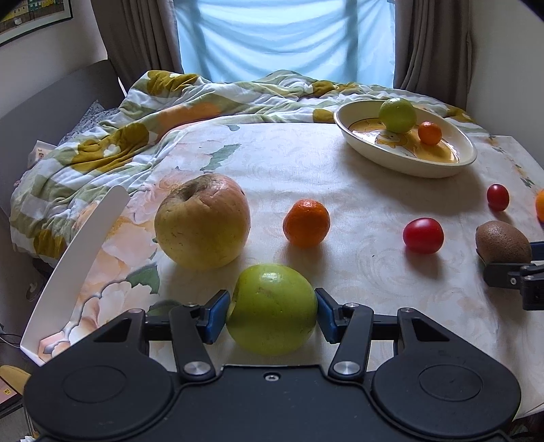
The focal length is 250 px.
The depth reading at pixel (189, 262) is 6.4 inches.
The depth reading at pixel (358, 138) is 9.4 inches.
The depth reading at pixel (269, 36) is 44.2 inches.
